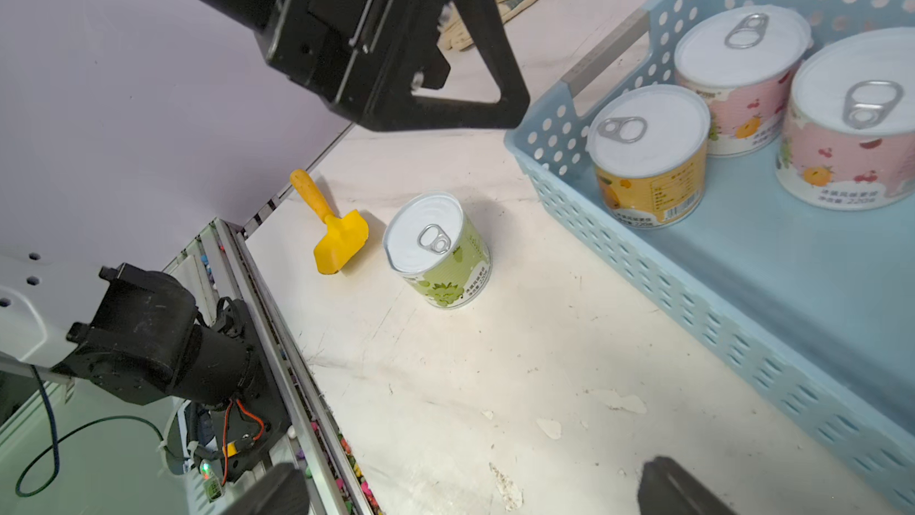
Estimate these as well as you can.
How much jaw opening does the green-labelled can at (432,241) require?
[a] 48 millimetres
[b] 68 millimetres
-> b
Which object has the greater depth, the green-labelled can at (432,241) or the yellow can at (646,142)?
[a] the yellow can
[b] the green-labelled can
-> b
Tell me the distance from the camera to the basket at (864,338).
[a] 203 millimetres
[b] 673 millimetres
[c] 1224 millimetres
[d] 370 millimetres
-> a
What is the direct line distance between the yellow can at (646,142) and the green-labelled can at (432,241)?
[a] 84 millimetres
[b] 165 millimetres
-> b
